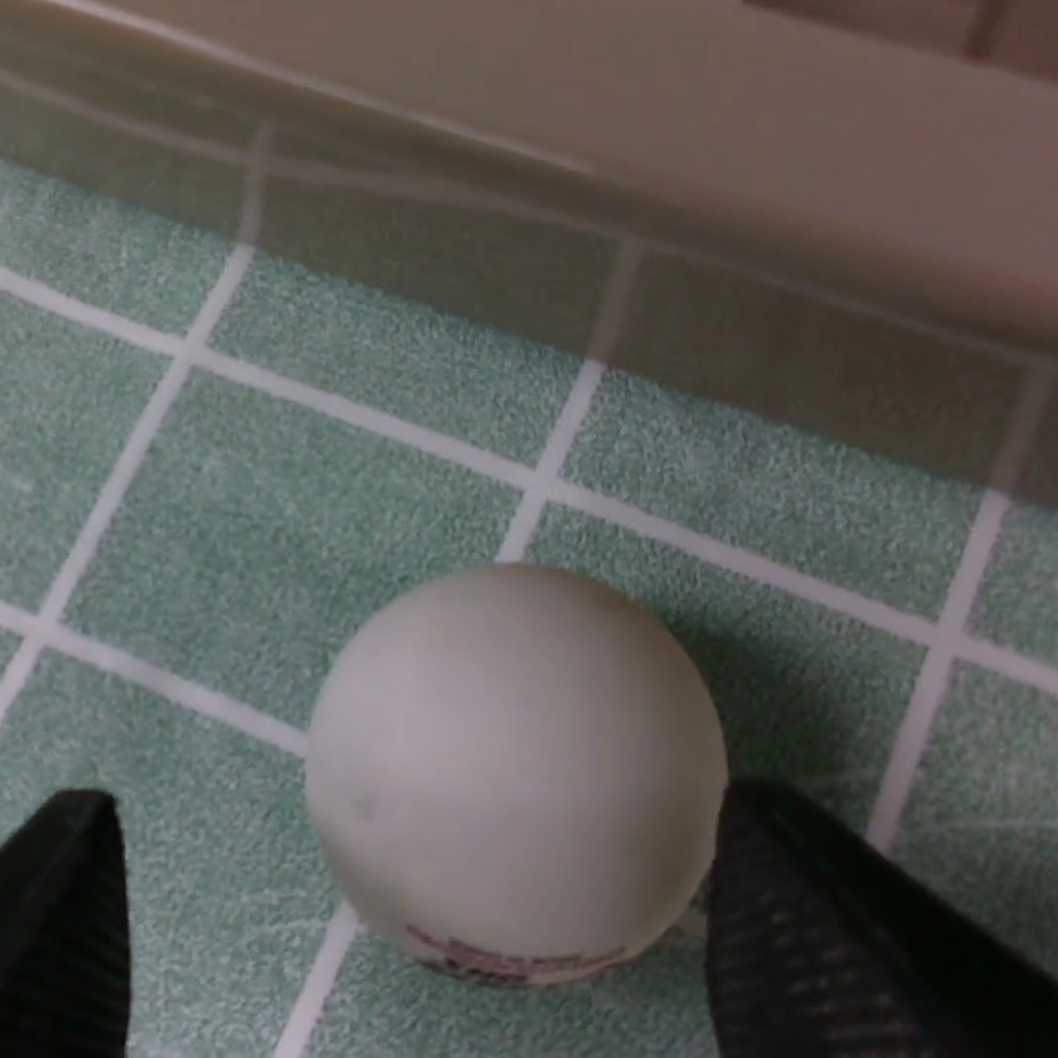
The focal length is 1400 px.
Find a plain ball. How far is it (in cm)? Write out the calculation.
Location: (518, 766)
Endpoints: (477, 978), (551, 568)
Apparent span = sqrt((551 - 477)**2 + (978 - 568)**2) = 417 px
Actual span ~ 3.8 cm
Depth = focal length * actual span / apparent span = 1400 * 3.8 / 417 = 12.8 cm
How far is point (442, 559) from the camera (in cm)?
16.4
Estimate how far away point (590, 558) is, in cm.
16.3
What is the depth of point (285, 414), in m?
0.173
